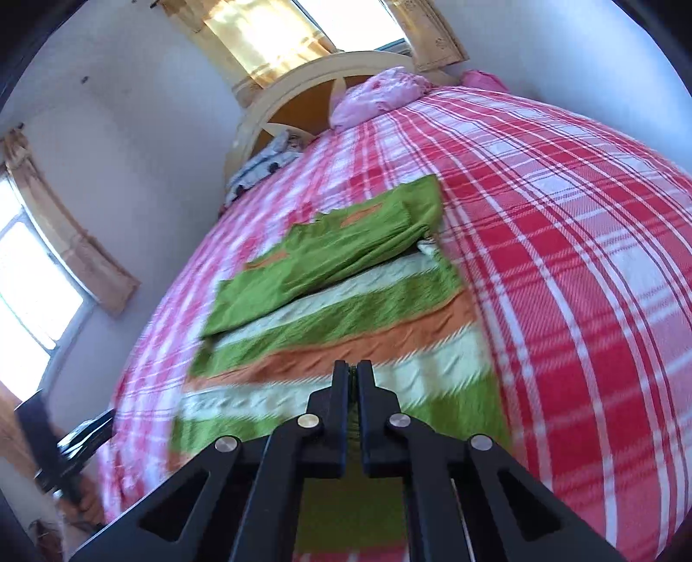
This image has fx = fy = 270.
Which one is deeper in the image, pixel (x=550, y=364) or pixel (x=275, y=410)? Pixel (x=275, y=410), it's more distant.
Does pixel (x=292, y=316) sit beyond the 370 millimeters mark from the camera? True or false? false
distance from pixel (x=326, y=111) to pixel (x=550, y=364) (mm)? Just about 1822 millimeters.
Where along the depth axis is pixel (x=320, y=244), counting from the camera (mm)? It's roughly 379 millimeters from the lens.
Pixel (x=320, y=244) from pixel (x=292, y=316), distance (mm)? About 130 millimeters.
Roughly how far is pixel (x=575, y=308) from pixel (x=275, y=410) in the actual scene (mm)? It comes to 252 millimeters.
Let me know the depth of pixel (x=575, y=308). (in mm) About 131 millimeters.
